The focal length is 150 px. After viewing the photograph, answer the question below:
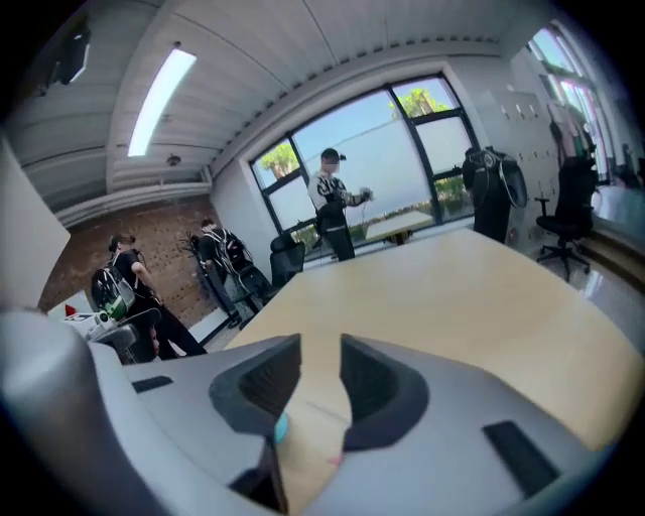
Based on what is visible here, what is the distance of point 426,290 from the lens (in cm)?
35.2

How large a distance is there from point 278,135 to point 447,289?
297.7 centimetres

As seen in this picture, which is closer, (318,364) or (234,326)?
(318,364)

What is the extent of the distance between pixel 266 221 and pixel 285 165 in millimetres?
1041

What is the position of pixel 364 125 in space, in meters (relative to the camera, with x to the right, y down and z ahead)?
(0.637, -2.060, 1.789)

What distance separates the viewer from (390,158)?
1.89 metres

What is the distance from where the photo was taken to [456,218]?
1835 millimetres

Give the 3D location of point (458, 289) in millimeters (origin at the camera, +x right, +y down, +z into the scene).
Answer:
(336, 67, 299)

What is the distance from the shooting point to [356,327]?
13.63 inches

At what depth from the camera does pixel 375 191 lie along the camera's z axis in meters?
2.16

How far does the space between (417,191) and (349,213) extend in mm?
1120

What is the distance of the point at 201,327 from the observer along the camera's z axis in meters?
2.02

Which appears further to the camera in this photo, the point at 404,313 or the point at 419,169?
the point at 419,169

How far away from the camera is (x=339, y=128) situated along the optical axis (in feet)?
6.25

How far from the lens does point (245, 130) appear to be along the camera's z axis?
186.4cm

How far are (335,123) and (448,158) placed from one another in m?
1.79

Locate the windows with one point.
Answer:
(388, 159)

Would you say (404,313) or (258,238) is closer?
(404,313)
